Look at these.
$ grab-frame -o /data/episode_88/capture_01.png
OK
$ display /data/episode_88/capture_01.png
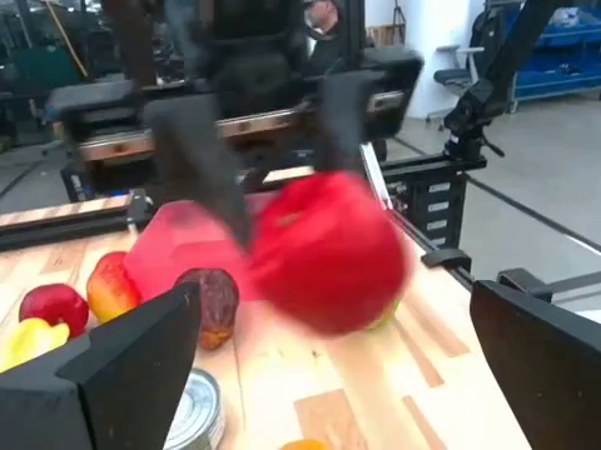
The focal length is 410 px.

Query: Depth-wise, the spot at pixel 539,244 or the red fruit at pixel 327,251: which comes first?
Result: the red fruit at pixel 327,251
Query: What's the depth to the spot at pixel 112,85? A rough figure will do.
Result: 18 centimeters
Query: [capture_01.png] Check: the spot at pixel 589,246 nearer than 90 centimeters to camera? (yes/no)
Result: no
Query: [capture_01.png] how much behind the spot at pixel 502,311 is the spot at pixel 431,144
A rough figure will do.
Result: 341 centimeters
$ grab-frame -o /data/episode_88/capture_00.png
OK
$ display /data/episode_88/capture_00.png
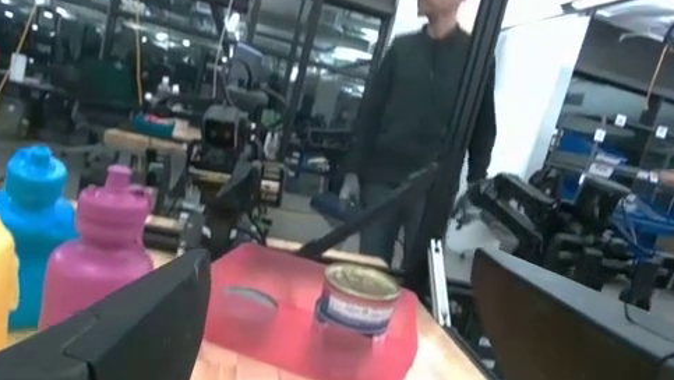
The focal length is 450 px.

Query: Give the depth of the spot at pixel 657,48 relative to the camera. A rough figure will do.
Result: 504 centimeters
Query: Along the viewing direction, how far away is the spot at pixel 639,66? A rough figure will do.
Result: 506 centimeters
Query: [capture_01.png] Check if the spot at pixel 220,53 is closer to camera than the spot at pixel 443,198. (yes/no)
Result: yes
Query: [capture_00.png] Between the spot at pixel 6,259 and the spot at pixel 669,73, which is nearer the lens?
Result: the spot at pixel 6,259
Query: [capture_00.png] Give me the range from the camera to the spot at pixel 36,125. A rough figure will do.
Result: 411 centimeters
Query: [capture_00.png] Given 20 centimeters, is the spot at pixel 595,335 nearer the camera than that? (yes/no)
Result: yes
